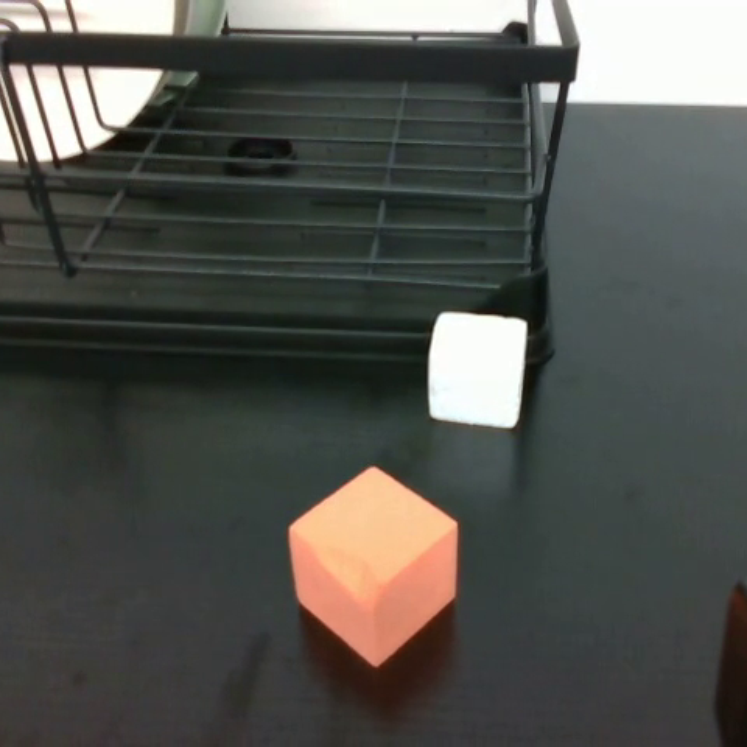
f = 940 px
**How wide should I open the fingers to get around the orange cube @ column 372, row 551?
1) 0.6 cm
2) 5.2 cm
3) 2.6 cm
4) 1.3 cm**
2

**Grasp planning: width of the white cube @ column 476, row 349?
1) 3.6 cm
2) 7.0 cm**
1

